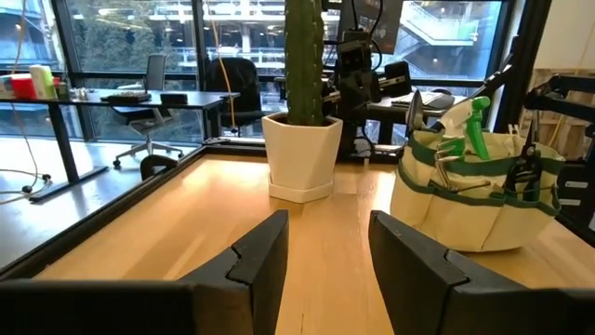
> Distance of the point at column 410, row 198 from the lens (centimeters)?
37.7 cm.
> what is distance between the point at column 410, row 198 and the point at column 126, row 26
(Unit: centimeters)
408.9 cm.
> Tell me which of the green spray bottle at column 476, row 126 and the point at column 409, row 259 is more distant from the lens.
The green spray bottle at column 476, row 126.
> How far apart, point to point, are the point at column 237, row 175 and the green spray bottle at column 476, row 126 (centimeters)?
46.0 cm.
